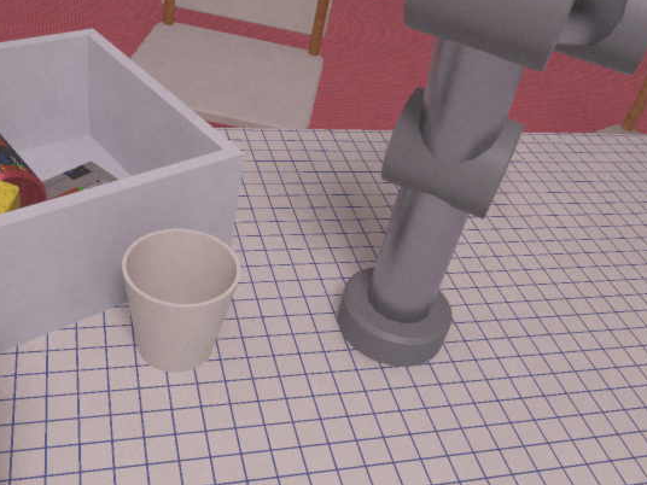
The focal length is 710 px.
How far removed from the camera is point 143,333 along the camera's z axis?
530mm

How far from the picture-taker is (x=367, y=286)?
24.67 inches

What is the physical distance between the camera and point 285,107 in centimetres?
158.4

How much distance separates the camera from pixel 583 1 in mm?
420

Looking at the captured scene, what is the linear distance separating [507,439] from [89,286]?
352mm

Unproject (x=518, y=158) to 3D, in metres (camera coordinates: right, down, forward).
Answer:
(0.250, -0.108, 0.932)

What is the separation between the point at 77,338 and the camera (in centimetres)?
56.3

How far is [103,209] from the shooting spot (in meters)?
0.52

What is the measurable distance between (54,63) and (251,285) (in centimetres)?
30.4

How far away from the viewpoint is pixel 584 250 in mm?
798

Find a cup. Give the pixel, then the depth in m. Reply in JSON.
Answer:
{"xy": [179, 280], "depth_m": 0.580}

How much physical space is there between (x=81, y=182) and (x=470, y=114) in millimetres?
429

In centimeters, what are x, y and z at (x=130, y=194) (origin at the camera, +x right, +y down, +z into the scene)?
(-14.6, -3.6, 53.5)

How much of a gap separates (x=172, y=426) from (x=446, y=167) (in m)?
0.27

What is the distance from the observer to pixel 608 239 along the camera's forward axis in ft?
2.70
